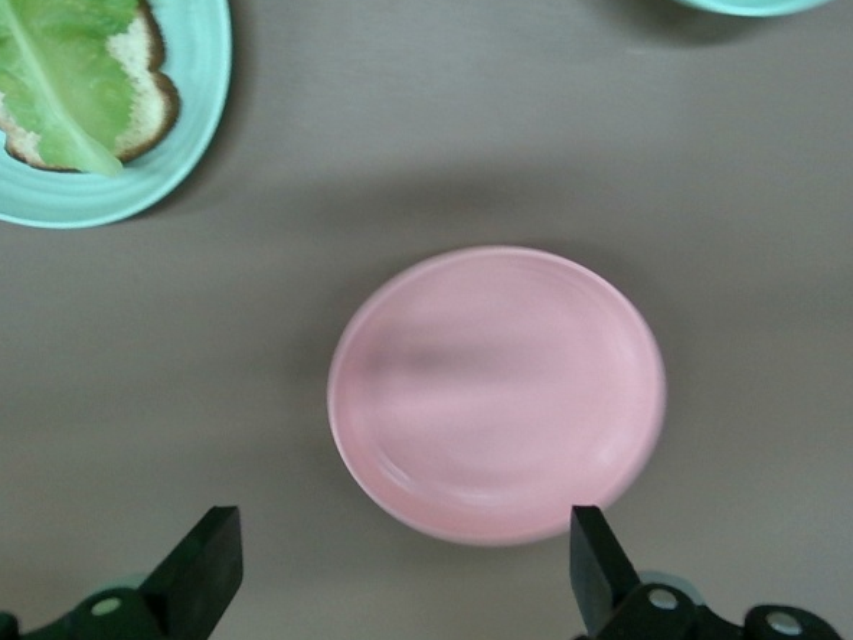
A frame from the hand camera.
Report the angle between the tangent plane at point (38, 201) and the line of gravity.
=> 69°
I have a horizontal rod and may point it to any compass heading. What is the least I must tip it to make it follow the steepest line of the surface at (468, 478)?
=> 12°
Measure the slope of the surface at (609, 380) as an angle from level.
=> 23°
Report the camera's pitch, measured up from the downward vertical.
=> 20°
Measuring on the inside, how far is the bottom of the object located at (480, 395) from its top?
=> 2.1cm
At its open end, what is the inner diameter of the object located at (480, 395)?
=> 18.9cm
